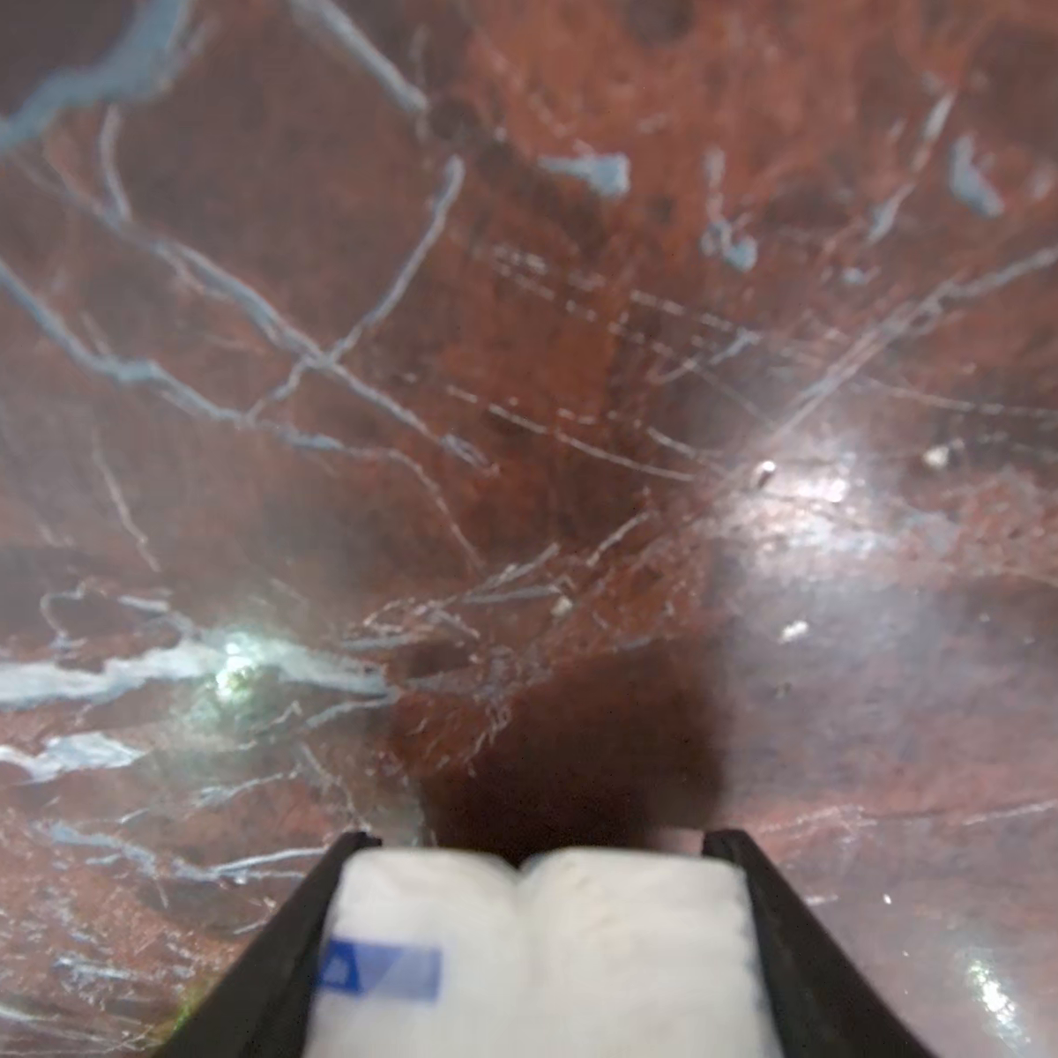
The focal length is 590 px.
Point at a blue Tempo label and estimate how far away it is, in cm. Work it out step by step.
Pixel: (395, 972)
Edge pixels: (322, 964), (440, 976)
Span in pixels = √((440 − 322)² + (976 − 964)²) = 119 px
Real span ≈ 1.4 cm
Distance = focal length × real span / span in pixels = 590 × 1.4 / 119 = 6.9 cm
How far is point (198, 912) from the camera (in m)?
0.120
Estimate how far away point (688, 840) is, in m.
0.102
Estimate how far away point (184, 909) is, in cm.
12.0
